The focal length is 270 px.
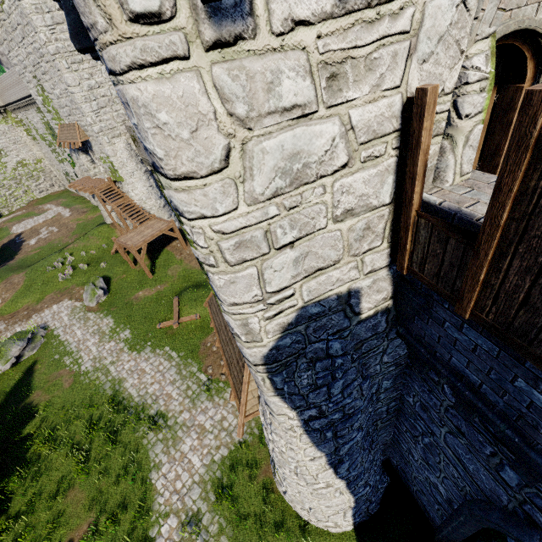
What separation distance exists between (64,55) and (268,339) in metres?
25.9

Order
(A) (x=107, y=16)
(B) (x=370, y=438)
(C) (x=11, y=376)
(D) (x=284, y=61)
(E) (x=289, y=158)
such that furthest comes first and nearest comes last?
(C) (x=11, y=376) > (B) (x=370, y=438) > (E) (x=289, y=158) > (D) (x=284, y=61) > (A) (x=107, y=16)

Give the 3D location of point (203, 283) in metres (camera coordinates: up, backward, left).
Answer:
(-0.94, -20.80, 5.17)

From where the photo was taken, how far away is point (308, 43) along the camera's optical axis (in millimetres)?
2176

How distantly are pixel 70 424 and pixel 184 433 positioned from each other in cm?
664

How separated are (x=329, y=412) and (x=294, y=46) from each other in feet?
18.9

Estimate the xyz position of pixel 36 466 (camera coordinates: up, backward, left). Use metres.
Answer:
(-9.30, -12.91, 11.15)

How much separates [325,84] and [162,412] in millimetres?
15510

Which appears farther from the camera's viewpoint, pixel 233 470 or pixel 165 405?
pixel 165 405

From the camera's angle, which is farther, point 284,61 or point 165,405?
point 165,405

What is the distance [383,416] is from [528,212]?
7.22 metres

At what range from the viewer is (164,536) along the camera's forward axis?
32.7 ft

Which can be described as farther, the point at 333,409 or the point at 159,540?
the point at 159,540

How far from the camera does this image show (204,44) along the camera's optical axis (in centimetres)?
194

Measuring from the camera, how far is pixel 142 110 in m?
2.10

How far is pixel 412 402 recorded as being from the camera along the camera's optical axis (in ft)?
22.0

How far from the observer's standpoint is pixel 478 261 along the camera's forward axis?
262 centimetres

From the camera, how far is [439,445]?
6340 mm

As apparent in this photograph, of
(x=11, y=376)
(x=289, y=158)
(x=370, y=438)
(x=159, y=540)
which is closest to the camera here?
(x=289, y=158)

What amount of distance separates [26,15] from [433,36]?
2678 centimetres

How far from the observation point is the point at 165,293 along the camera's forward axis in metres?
21.1

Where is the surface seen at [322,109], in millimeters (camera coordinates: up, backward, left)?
(1484, -2492, -471)

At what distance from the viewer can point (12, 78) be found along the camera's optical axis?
31719 mm
